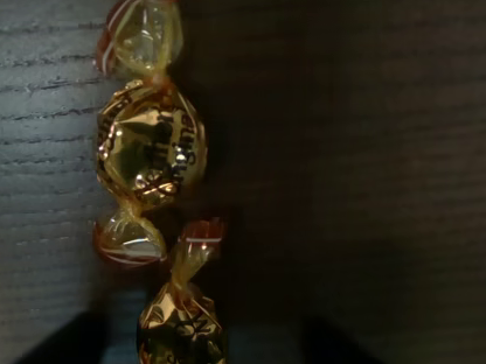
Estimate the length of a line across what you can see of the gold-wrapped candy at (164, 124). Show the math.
Physical size ~ 2.0 cm
Endpoints: (99, 124), (202, 125)
Size in pixels = sqrt((202 - 99)**2 + (125 - 124)**2) = 103 px
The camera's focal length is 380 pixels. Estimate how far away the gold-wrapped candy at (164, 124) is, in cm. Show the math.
Distance from the camera = focal length * physical size / size in pixels = 380 * 2.0 / 103 = 7.4 cm
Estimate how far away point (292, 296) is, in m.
0.10
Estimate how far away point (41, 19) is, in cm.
7.6
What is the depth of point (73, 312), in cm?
9.4
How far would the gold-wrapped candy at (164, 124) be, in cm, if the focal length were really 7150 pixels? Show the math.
Distance from the camera = focal length * physical size / size in pixels = 7150 * 2.0 / 103 = 138.8 cm
